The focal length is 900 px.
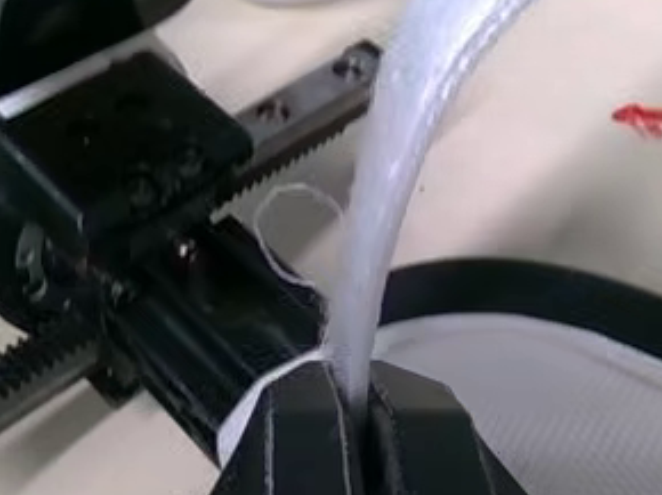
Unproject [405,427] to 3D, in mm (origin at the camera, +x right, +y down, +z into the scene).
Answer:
(6, 16, 76)

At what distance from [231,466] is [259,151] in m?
0.096

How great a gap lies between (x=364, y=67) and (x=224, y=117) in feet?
0.118

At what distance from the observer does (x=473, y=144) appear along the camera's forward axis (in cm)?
25.0

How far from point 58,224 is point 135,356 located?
0.090 ft

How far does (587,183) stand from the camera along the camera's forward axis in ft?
0.760

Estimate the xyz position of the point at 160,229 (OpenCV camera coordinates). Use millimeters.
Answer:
(-29, -3, 150)

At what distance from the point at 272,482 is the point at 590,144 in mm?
192

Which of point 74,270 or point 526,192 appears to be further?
point 526,192

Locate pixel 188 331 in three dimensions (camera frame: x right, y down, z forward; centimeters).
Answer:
(-2.4, 1.4, 14.8)

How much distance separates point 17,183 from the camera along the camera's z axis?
147 millimetres

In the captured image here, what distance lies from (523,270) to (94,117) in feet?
0.331

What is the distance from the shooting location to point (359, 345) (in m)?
0.091

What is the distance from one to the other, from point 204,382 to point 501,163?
12.7 centimetres

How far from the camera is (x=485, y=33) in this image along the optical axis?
0.085 meters

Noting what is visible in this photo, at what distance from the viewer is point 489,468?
7.2 cm

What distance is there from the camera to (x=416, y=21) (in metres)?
0.096

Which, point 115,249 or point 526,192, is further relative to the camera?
point 526,192

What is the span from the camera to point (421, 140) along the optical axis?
9.0 centimetres

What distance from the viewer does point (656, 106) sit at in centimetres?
24.4
